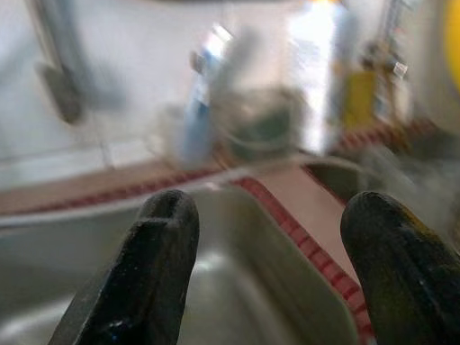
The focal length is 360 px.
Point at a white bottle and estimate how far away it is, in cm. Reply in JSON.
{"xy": [320, 29], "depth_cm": 45.0}
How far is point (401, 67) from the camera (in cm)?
54.7
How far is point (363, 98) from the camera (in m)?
0.605
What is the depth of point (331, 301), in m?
0.334
